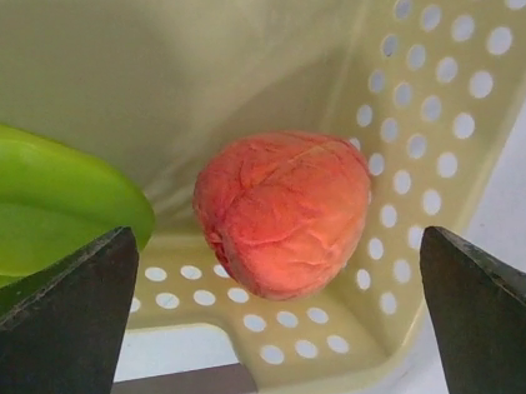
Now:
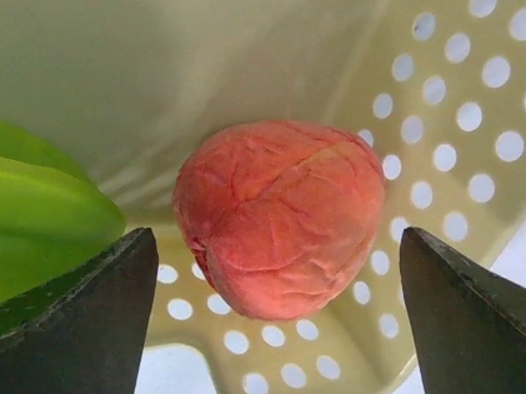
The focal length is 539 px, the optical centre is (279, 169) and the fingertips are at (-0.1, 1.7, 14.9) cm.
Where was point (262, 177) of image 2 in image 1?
[264, 169]
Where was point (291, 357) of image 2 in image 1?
[304, 335]
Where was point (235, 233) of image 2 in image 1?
[243, 213]
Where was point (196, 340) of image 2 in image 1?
[219, 320]
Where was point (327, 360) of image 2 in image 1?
[337, 339]
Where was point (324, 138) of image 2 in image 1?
[314, 139]
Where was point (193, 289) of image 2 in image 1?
[215, 282]
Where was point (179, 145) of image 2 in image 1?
[197, 161]
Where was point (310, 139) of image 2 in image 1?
[302, 140]
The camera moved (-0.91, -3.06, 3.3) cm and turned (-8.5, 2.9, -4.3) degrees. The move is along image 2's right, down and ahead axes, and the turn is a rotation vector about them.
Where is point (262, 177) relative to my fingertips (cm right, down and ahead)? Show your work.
Same point in image 1: (264, 169)
Lens distortion: small
With the camera's turn undone = (264, 169) rotated by (8.5, -2.9, 4.3) degrees = (239, 86)
Parallax in y = 86 − 177 = -91 px
Pixels from centre = 86 − 169 = -83 px
Depth = (focal length × move down − pixels from centre × move ahead) / parallax = (539 × (-3.06) − (-83) × 3.3) / (-91) = (-1649.34 − (-273.9)) / (-91) = -1375.44 / (-91) = 15.1 cm
Right of the camera = (x − centre x) × depth / focal length = (262 − 279) × 15.1 / 539 = -0.5 cm
Down from the camera = (y − centre y) × depth / focal length = (177 − 169) × 15.1 / 539 = 0.2 cm
Offset = (right, down, depth) − fingertips = (-0.5, 0.2, 15.1) − (-0.1, 1.7, 14.9) = (-0.4, -1.5, 0.2) cm
If I closed now, would that point be between the fingertips? maybe
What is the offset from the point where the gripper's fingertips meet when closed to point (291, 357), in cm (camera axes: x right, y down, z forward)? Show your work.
Same point in image 1: (304, 335)
Lens distortion: small
With the camera's turn undone = (304, 335) rotated by (8.5, -2.9, 4.3) degrees = (267, 251)
Parallax in y = 251 − 357 = -106 px
Pixels from centre = 251 − 169 = 82 px
Depth = (focal length × move down − pixels from centre × move ahead) / parallax = (539 × (-3.06) − 82 × 3.3) / (-106) = (-1649.34 − 270.6) / (-106) = -1919.94 / (-106) = 18.1 cm
Right of the camera = (x − centre x) × depth / focal length = (291 − 279) × 18.1 / 539 = 0.4 cm
Down from the camera = (y − centre y) × depth / focal length = (357 − 169) × 18.1 / 539 = 6.3 cm
Offset = (right, down, depth) − fingertips = (0.4, 6.3, 18.1) − (-0.1, 1.7, 14.9) = (0.5, 4.6, 3.2) cm
If I closed now, would that point be between the fingertips? no
